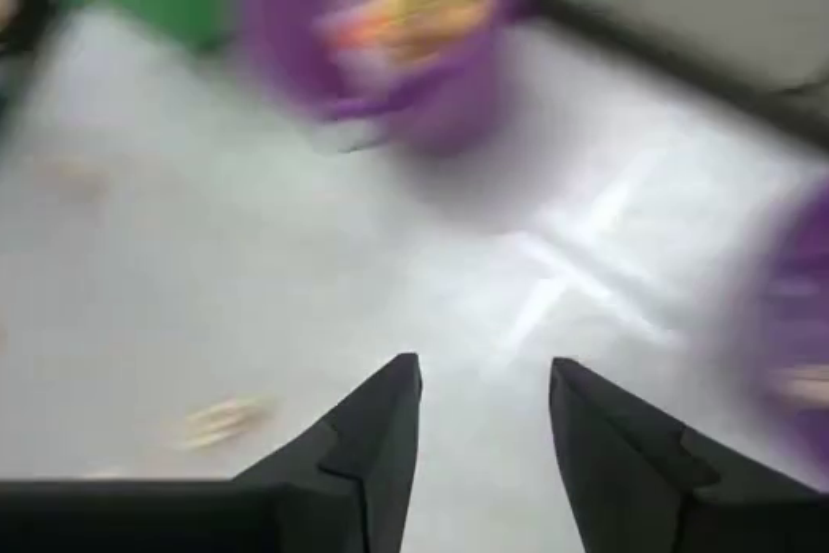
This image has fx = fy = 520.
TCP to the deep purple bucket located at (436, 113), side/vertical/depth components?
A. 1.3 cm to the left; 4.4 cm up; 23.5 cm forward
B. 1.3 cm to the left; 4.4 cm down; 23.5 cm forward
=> A
